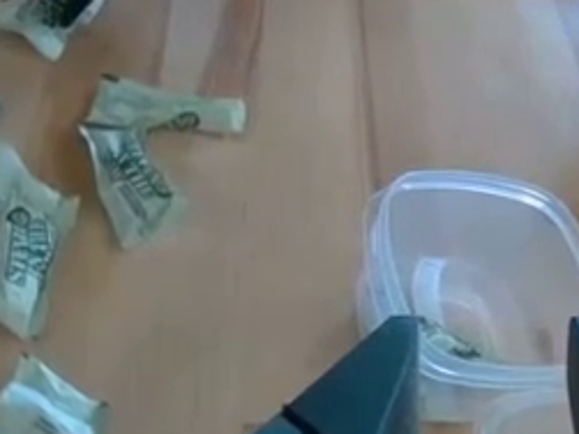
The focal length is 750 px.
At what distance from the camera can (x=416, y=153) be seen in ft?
1.19

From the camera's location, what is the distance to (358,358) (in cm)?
8.9

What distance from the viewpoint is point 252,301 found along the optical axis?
28.9cm

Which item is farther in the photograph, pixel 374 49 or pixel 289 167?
pixel 374 49

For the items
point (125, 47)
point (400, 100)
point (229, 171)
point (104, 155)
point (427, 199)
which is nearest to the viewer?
point (427, 199)

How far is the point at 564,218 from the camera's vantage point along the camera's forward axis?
0.909 ft

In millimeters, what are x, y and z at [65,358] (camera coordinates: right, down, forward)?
(-70, 46, 260)

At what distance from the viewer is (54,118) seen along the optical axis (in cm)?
32.2

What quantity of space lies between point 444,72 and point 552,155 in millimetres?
75

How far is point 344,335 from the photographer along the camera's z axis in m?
0.29

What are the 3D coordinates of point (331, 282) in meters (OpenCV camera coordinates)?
(0.017, 0.026, 0.303)

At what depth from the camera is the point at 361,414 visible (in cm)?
7.3

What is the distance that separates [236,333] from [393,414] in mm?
208

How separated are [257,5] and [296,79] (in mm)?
55

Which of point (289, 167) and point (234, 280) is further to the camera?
point (289, 167)

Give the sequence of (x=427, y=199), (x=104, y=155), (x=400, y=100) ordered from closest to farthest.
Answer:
(x=427, y=199)
(x=104, y=155)
(x=400, y=100)

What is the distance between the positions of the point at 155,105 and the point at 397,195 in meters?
0.12

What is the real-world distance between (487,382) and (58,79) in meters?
0.22

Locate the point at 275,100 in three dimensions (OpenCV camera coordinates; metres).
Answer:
(-0.005, -0.054, 0.360)

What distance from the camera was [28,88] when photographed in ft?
1.08

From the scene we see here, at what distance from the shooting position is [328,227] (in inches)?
12.61

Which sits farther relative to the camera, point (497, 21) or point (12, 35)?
point (497, 21)
